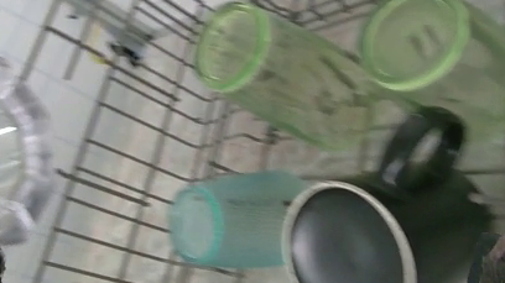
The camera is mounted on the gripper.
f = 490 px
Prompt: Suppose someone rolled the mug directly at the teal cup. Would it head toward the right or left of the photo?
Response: left

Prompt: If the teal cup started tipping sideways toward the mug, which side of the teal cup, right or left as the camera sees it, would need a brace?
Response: right

